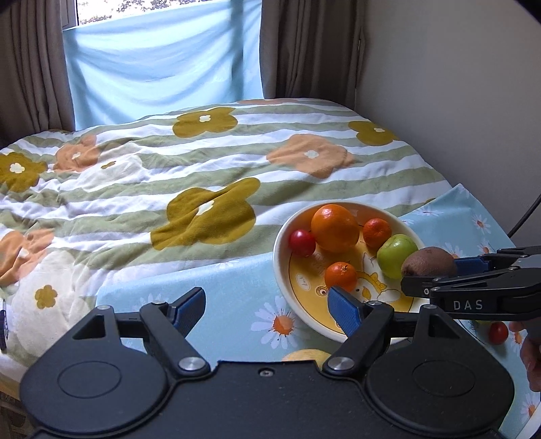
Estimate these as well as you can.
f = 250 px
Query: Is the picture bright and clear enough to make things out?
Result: Yes, the scene is well lit and mostly sharp, with bright light coming in through the window.
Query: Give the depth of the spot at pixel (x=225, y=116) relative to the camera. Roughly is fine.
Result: 94 cm.
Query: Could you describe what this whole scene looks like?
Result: A bed with a striped, flower-patterned cover stands in front of a window with dark curtains and a light blue covering. On a blue daisy-print cloth there is a round white-rimmed dish holding orange, red and green fruit-like items. A black two-jawed gripper reaches in from the bottom and right, with part of a hand at the right edge.
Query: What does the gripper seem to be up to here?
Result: It seems to be moving a brownish round item at the edge of the dish, either picking it up or putting it down.
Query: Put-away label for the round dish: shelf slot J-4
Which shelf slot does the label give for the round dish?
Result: The label gives shelf slot J-4.
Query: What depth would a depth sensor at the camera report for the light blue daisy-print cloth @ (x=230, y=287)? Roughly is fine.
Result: 28 cm.
